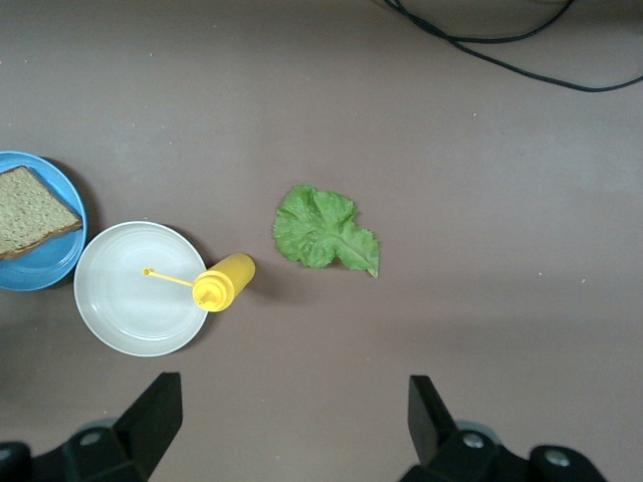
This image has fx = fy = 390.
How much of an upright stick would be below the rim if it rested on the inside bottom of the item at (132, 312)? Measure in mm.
20 millimeters.
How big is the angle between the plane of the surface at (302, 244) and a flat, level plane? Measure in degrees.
9°.
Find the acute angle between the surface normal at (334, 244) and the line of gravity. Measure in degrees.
19°.
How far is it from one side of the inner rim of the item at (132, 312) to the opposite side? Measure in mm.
183 millimeters.
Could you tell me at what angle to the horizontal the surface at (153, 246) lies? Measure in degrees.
8°.
